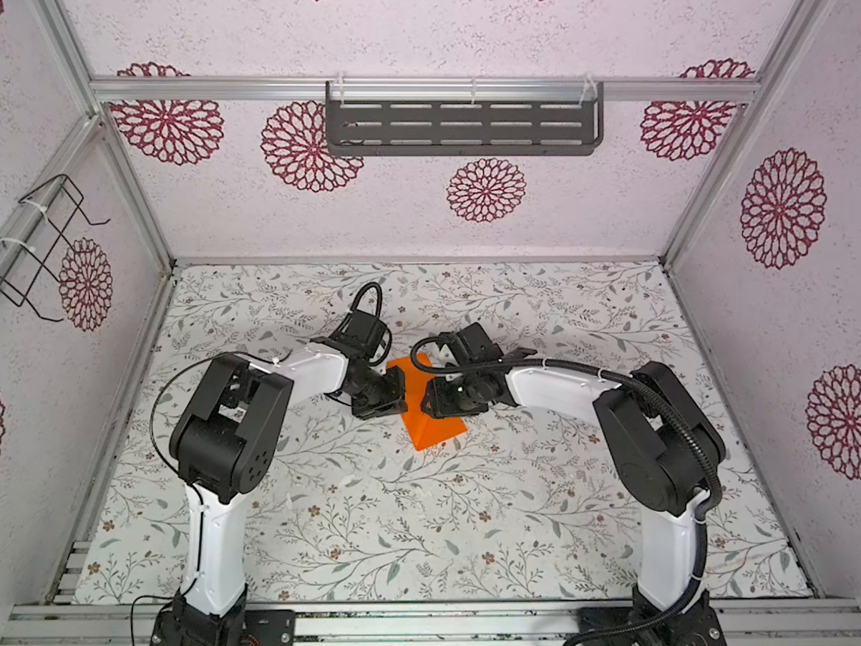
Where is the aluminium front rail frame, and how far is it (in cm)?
(82, 639), 77.0 cm
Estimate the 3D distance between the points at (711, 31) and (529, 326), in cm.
60.2
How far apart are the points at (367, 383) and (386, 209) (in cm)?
47.2
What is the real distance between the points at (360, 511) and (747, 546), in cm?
61.7
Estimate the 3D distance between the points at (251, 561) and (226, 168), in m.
0.741
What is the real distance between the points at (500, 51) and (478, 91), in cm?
7.1
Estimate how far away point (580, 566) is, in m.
0.820
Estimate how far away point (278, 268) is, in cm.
122.5
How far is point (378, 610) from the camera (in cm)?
78.5
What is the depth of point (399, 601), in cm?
79.4
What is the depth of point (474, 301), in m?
1.166
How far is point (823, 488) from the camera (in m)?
0.852
